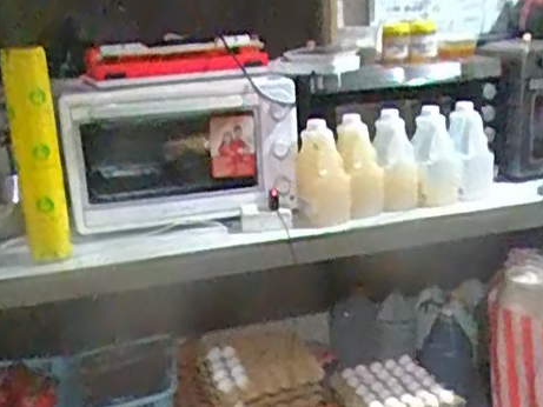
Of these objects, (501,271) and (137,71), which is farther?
(501,271)

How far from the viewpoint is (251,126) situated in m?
1.803

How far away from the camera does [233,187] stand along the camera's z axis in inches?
71.18

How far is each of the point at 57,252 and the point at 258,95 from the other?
1.993ft

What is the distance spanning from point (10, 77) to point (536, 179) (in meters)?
1.392

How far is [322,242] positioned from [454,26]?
671mm

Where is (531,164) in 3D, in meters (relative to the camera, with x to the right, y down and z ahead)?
(0.728, -0.111, 2.002)

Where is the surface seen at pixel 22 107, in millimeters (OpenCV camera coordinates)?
(-540, -209, 1604)

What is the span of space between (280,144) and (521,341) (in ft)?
2.779

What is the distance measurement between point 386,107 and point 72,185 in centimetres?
84.2

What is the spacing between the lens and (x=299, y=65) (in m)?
1.913

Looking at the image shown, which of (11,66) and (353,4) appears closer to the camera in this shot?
(11,66)

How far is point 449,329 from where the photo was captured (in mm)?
2291

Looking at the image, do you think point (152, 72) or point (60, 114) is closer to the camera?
point (60, 114)

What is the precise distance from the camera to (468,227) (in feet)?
6.311

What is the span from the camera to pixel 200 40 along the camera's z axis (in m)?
1.935

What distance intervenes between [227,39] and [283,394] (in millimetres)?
951

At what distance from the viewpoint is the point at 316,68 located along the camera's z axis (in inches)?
73.71

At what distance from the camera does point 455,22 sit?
6.271 feet

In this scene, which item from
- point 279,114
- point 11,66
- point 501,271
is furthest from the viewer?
point 501,271

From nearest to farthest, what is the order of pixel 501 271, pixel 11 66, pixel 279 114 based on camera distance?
pixel 11 66 → pixel 279 114 → pixel 501 271

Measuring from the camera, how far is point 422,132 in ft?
6.299

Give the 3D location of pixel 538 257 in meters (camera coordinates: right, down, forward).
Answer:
(0.701, 0.141, 1.874)
